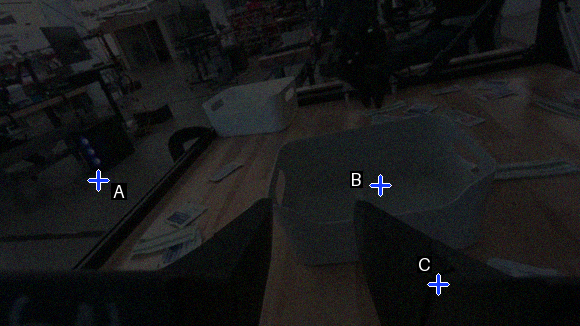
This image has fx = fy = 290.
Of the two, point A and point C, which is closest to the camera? point C
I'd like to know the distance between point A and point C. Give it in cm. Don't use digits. three hundred forty-three centimetres
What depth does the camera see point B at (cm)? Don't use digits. thirty-eight centimetres
